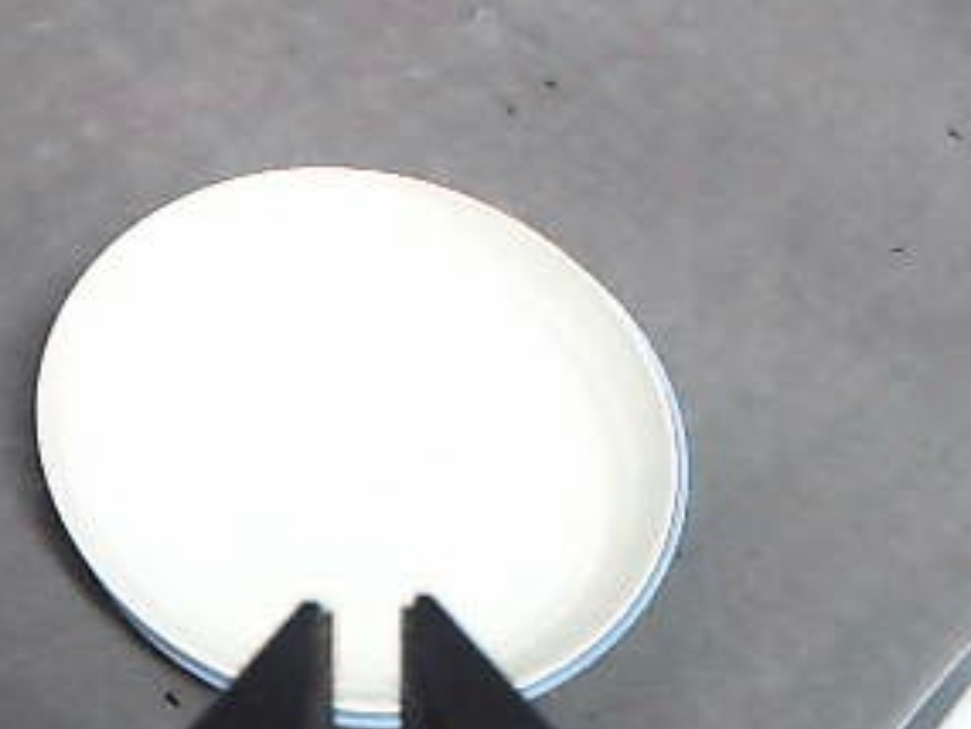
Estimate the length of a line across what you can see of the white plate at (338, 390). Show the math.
Actual span ~ 21.4 cm
Opposite edges: (50, 345), (672, 547)
Span in the image = sqrt((672 - 50)**2 + (547 - 345)**2) = 654 px
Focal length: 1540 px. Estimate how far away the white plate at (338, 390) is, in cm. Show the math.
Depth = focal length * actual span / span in the image = 1540 * 21.4 / 654 = 50.4 cm
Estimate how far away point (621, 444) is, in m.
0.511
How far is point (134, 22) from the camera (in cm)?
63.2
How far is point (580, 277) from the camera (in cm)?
54.9
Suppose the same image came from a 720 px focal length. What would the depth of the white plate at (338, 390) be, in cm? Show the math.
Depth = focal length * actual span / span in the image = 720 * 21.4 / 654 = 23.6 cm
